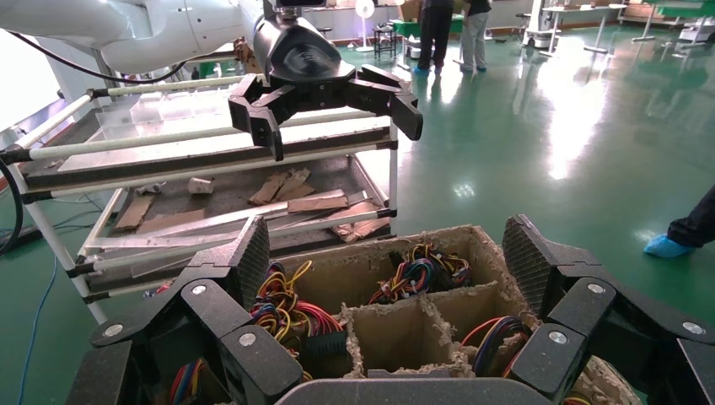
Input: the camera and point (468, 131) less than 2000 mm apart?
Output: No
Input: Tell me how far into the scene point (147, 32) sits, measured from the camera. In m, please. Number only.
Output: 0.512
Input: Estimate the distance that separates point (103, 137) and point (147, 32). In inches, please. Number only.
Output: 33.3
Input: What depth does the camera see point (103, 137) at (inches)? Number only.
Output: 46.2
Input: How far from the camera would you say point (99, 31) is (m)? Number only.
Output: 0.468
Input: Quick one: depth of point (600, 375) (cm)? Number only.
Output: 30.3
